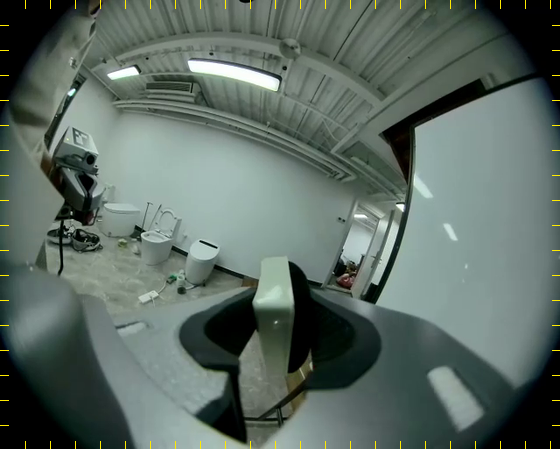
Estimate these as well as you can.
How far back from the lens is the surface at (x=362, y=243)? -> 4.35 metres from the camera.
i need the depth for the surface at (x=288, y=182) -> Its depth is about 2.40 metres.
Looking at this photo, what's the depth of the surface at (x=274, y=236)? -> Its depth is about 2.41 metres.
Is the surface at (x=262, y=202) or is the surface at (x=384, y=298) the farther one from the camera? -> That would be the surface at (x=262, y=202).
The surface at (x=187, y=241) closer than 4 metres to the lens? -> Yes.
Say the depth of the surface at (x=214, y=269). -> Somewhere near 2.25 metres.
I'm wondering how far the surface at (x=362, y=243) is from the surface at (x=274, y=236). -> Somewhere around 3.70 metres.
